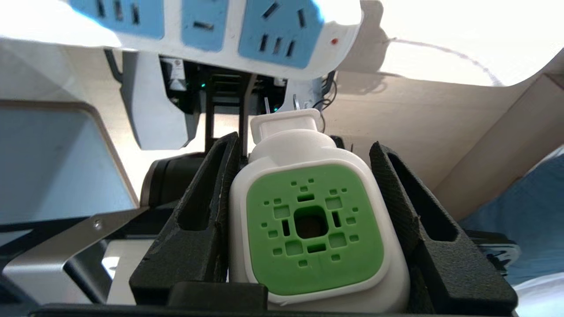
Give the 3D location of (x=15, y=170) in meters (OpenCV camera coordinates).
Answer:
(-0.838, 0.035, 0.879)

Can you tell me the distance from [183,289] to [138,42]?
0.11 metres

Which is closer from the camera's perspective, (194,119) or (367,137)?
(194,119)

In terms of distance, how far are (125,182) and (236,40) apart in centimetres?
146.0

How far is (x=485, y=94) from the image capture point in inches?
46.03

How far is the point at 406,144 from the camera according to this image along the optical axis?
1384mm

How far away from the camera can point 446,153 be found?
145.0 centimetres

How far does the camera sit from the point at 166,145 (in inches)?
35.56

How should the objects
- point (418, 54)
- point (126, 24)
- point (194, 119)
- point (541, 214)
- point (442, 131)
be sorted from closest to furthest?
1. point (126, 24)
2. point (418, 54)
3. point (194, 119)
4. point (541, 214)
5. point (442, 131)

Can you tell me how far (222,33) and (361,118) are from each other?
118.5 cm

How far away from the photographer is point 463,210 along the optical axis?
1505 millimetres

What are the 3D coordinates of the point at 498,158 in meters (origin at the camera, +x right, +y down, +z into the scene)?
(0.999, -0.001, 1.303)

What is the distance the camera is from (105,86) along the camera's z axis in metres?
1.02

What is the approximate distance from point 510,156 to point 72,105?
1.83 metres

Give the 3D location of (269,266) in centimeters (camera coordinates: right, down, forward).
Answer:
(-0.4, 3.0, 8.0)

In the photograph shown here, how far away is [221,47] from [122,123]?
3.987ft

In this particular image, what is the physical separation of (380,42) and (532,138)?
138.2 cm

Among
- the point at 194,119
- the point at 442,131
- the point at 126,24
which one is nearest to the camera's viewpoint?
the point at 126,24

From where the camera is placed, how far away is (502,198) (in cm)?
117.9

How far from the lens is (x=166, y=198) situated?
1.193ft

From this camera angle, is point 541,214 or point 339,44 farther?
point 541,214

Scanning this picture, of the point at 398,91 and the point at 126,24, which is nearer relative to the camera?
the point at 126,24

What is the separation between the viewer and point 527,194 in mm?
1083
